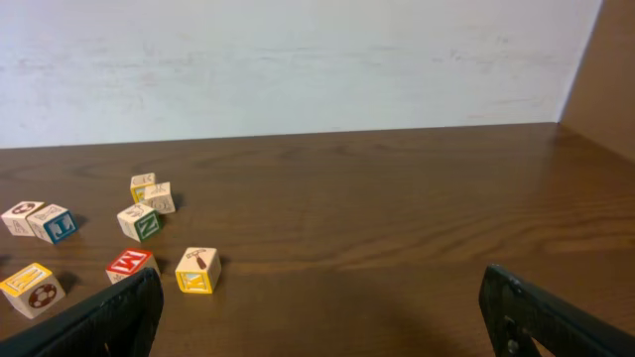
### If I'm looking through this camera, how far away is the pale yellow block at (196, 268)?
289 millimetres

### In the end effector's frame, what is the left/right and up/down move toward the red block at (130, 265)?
left 169 millimetres / down 123 millimetres

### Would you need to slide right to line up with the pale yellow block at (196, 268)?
no

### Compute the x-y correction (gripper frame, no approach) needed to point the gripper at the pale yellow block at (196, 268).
left 107 millimetres / down 124 millimetres

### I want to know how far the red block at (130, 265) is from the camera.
291 millimetres

